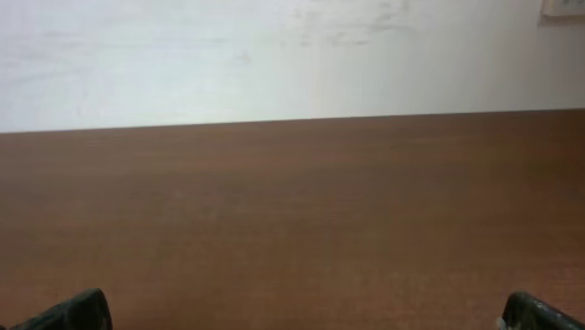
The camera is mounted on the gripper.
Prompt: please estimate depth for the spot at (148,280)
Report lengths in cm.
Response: 34.7 centimeters

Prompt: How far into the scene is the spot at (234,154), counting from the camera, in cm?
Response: 54.2 centimeters

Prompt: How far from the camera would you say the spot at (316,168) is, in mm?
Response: 494 millimeters

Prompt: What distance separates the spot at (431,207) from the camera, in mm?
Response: 409 millimeters

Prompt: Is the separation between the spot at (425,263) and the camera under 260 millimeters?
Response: nope

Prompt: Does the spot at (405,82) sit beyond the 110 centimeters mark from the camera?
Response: nope

